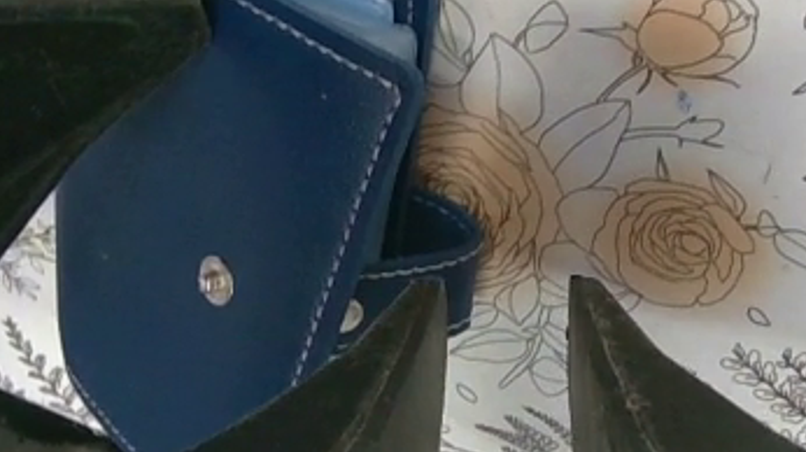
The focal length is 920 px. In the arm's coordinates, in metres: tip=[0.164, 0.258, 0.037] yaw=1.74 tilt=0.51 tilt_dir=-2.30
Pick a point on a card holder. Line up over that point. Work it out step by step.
Card holder: pixel (245, 220)
Going straight down, the gripper lands at: (549, 232)
Gap right in the image ≈ -0.045 m
Gap up in the image ≈ 0.010 m
Image right, in the arm's axes = (cos(yaw), sin(yaw)) = (cos(1.74), sin(1.74)) = (-0.168, 0.986)
Image up, in the arm's axes = (-sin(yaw), cos(yaw)) = (-0.986, -0.168)
Move = gap right * image right + gap up * image up = -0.045 * (-0.168, 0.986) + 0.010 * (-0.986, -0.168) = (-0.002, -0.046) m
New position = tip + move = (0.164, 0.258) + (-0.002, -0.046) = (0.162, 0.212) m
Length of the move = sqrt((-0.002)^2 + (-0.046)^2) = 0.046 m
Lined up to begin with (within 0.02 m)? 0.046 >= 0.02, so no
